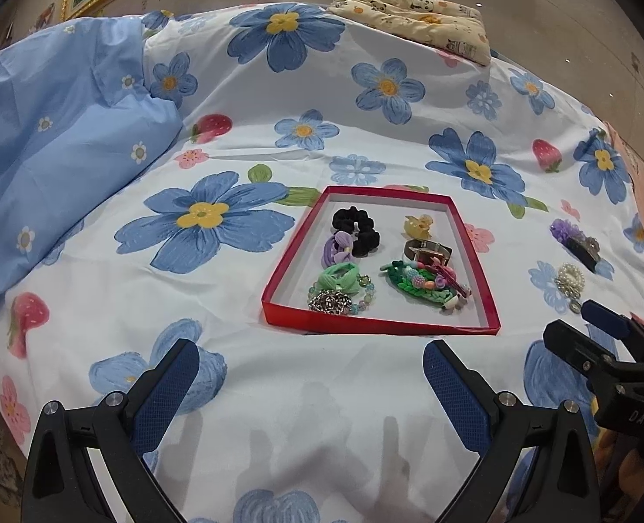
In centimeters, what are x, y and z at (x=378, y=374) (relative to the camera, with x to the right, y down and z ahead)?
(3.6, 7.2, 15.8)

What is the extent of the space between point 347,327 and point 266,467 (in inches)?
5.07

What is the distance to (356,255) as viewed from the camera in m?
0.32

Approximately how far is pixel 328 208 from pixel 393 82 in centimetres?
38.7

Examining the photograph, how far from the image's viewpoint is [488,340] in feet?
0.58

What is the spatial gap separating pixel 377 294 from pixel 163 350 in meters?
0.21

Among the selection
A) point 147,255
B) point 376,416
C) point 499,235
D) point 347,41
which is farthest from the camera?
point 347,41

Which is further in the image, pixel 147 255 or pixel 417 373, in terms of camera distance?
pixel 147 255

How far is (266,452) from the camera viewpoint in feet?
0.36

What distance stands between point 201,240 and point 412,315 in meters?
0.28

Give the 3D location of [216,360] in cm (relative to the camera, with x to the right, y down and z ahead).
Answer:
(-6.3, 5.9, 14.5)

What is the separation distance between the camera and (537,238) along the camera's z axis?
361 mm

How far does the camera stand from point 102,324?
198mm

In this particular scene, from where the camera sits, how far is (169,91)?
1.767 ft

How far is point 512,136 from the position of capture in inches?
21.23

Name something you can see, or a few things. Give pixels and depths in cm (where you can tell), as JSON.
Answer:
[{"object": "shallow red tray", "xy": [289, 265], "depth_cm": 29.1}, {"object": "pearl bracelet", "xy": [569, 278]}, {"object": "black scrunchie", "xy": [356, 229]}, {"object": "purple hair clip", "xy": [574, 239]}, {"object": "blue pillow", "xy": [49, 152]}, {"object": "yellow clip", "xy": [418, 225], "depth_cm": 33.4}]

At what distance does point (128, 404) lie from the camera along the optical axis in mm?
58

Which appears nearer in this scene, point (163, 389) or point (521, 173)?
point (163, 389)
